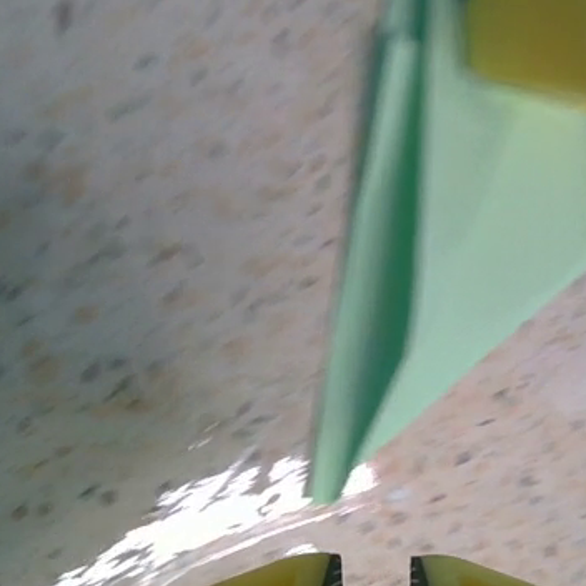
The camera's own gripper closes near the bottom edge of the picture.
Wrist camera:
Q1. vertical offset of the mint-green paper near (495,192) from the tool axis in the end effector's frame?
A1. Up 37mm.

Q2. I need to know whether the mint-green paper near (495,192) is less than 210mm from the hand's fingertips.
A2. Yes.

